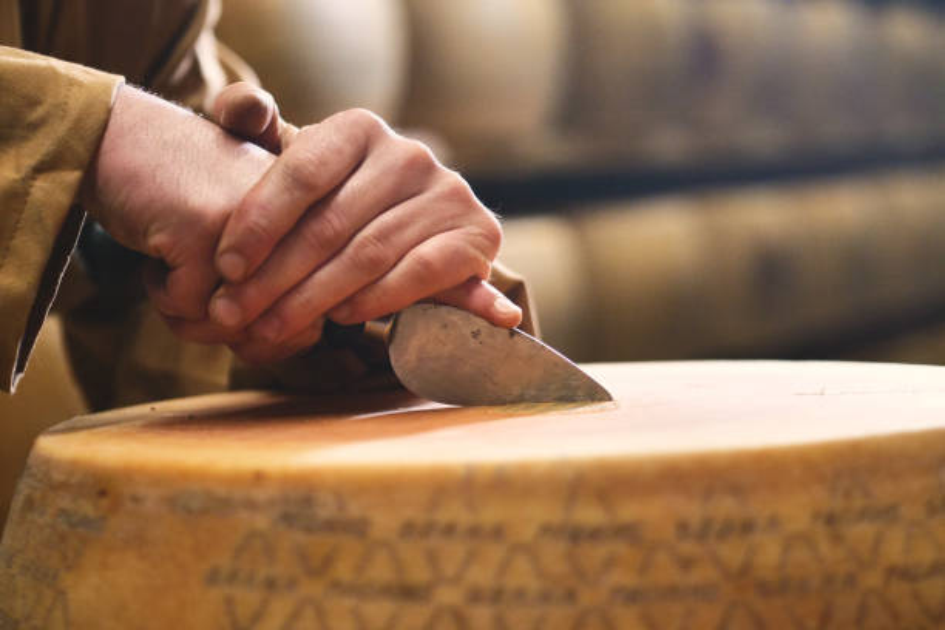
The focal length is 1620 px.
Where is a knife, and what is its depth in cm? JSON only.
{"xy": [477, 362], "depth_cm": 56.4}
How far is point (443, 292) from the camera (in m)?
0.572
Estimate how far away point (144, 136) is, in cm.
57.3
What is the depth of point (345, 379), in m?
0.659
